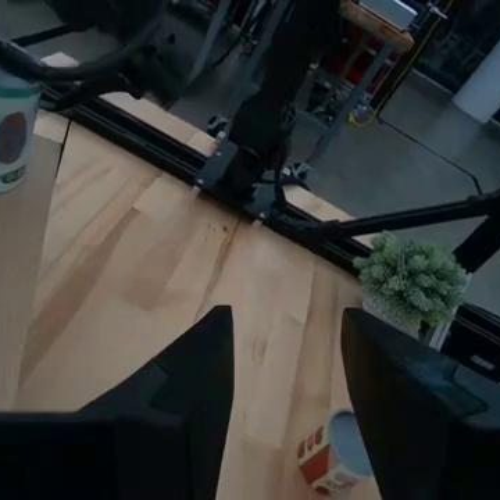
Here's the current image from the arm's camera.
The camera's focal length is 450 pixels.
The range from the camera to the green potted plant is sixty-one centimetres.
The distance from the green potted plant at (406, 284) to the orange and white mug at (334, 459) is twenty-eight centimetres.
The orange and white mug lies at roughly forty-one centimetres from the camera.
